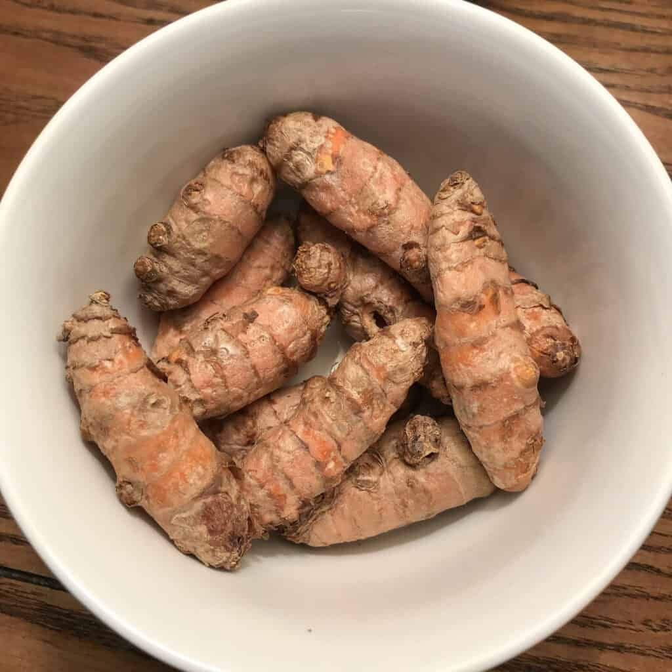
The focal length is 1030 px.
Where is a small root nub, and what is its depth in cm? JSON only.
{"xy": [419, 440], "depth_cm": 24.2}
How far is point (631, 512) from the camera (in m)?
0.212
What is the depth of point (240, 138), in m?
0.250
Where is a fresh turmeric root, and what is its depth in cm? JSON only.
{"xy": [483, 335], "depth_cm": 22.9}
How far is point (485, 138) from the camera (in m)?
0.246
